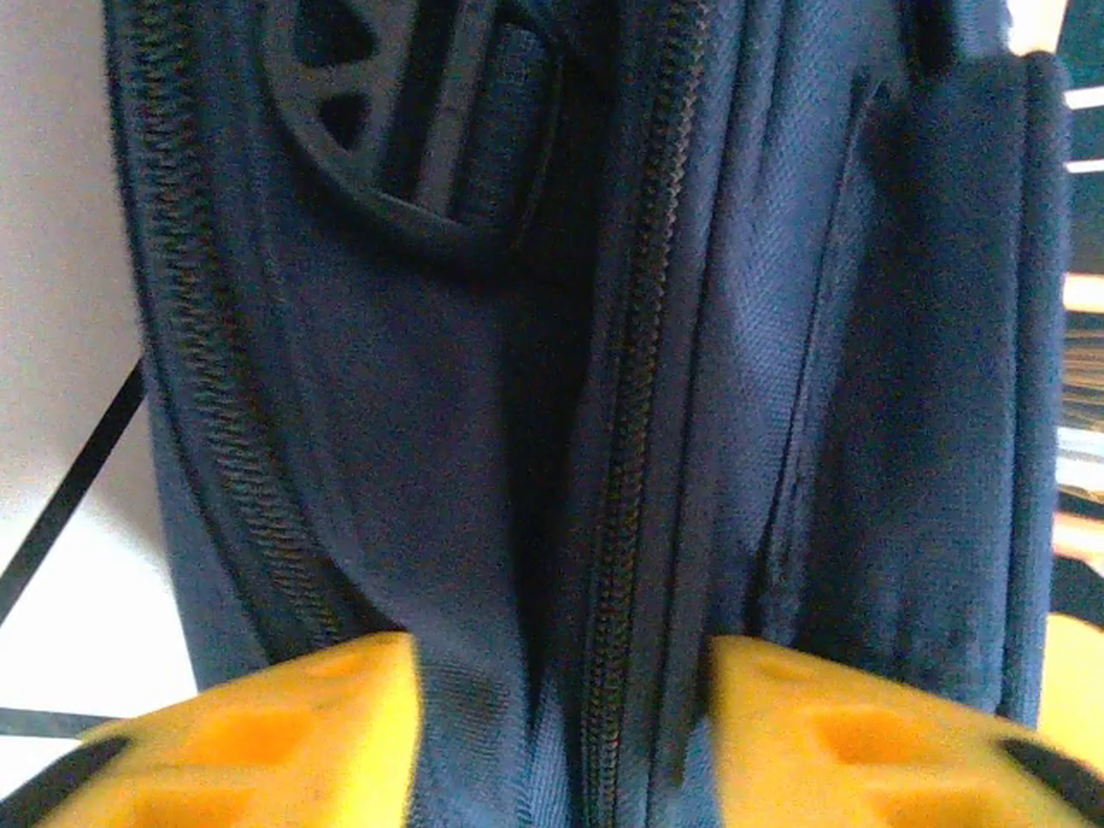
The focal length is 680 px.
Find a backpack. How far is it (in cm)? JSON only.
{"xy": [539, 447], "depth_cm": 9.8}
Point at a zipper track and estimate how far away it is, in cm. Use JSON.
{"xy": [175, 207], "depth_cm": 7.0}
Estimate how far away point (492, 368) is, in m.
0.096
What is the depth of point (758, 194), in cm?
7.9
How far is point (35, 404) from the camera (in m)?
0.093
